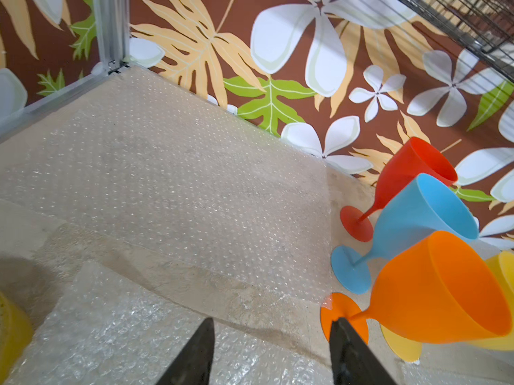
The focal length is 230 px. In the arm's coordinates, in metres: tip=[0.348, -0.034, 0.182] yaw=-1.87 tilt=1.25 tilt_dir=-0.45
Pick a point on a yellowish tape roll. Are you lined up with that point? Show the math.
Yellowish tape roll: at (14, 332)
Going straight down, the gripper lands at: (197, 384)
Offset right in the image ~ -0.132 m
Offset up in the image ~ 0.016 m
Image right, in the arm's axes = (cos(yaw), sin(yaw)) = (cos(-1.87), sin(-1.87)) = (-0.295, -0.956)
Image up, in the arm's axes = (-sin(yaw), cos(yaw)) = (0.956, -0.295)
Move = offset right * image right + offset up * image up = -0.132 * (-0.295, -0.956) + 0.016 * (0.956, -0.295) = (0.054, 0.121) m
New position = tip + move = (0.348, -0.034) + (0.054, 0.121) = (0.402, 0.087) m
Distance to move = sqrt(0.054**2 + 0.121**2) = 0.133 m
Lined up (within 0.02 m)? 0.133 >= 0.02, so no
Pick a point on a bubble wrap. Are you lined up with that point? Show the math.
Bubble wrap: at (152, 169)
Going straight down, the gripper lands at: (197, 384)
Offset right in the image ~ -0.111 m
Offset up in the image ~ 0.218 m
Image right, in the arm's axes = (cos(yaw), sin(yaw)) = (cos(-1.87), sin(-1.87)) = (-0.295, -0.956)
Image up, in the arm's axes = (-sin(yaw), cos(yaw)) = (0.956, -0.295)
Move = offset right * image right + offset up * image up = -0.111 * (-0.295, -0.956) + 0.218 * (0.956, -0.295) = (0.241, 0.042) m
New position = tip + move = (0.348, -0.034) + (0.241, 0.042) = (0.589, 0.008) m
Distance to move = sqrt(0.241**2 + 0.042**2) = 0.245 m
Lined up (within 0.02 m)? 0.245 >= 0.02, so no
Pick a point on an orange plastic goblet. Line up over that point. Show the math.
Orange plastic goblet: at (436, 300)
Going straight down, the gripper lands at: (197, 384)
Offset right in the image ~ 0.146 m
Offset up in the image ~ 0.040 m
Image right, in the arm's axes = (cos(yaw), sin(yaw)) = (cos(-1.87), sin(-1.87)) = (-0.295, -0.956)
Image up, in the arm's axes = (-sin(yaw), cos(yaw)) = (0.956, -0.295)
Move = offset right * image right + offset up * image up = 0.146 * (-0.295, -0.956) + 0.040 * (0.956, -0.295) = (-0.005, -0.151) m
New position = tip + move = (0.348, -0.034) + (-0.005, -0.151) = (0.343, -0.185) m
Distance to move = sqrt((-0.005)**2 + (-0.151)**2) = 0.151 m
Lined up before the move (within 0.02 m)? 0.151 >= 0.02, so no
